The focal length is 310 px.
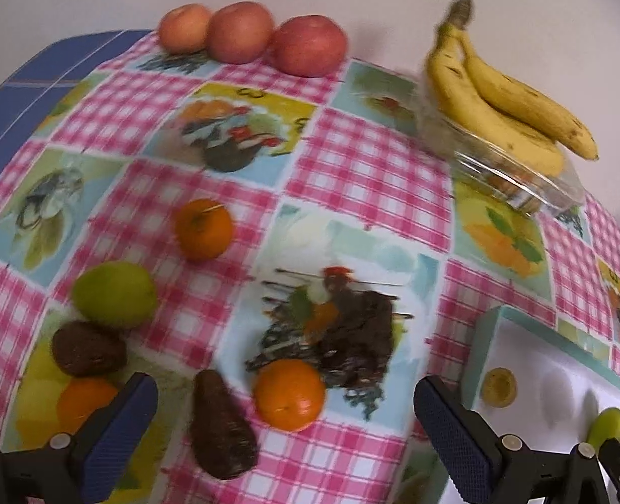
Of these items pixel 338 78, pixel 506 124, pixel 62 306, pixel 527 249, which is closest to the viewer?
pixel 62 306

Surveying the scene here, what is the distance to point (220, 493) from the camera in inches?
4.72

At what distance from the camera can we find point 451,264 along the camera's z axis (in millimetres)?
201

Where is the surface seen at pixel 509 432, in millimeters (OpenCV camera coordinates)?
(140, 117, 152)

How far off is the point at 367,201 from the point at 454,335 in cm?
10.8

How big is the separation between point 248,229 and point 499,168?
0.207 metres

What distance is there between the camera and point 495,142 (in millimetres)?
200

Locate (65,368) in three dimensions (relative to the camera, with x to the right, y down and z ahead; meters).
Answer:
(-0.125, 0.057, 0.113)

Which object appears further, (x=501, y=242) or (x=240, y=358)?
(x=501, y=242)

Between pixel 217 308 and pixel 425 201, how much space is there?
0.167m

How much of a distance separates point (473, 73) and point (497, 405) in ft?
0.829

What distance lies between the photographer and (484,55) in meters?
0.265

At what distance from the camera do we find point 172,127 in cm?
22.4

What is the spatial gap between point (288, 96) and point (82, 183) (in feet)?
0.646

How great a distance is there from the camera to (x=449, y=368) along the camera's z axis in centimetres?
17.2

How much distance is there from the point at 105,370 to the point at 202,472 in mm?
75

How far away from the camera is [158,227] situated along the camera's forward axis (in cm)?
18.5

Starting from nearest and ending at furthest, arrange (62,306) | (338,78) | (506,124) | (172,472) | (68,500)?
(68,500) → (172,472) → (62,306) → (506,124) → (338,78)

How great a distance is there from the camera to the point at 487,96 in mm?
215

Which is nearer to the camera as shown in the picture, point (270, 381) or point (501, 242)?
point (270, 381)

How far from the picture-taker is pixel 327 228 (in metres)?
0.199

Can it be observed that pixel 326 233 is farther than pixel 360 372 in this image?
Yes

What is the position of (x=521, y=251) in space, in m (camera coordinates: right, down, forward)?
(0.183, -0.006, 0.222)
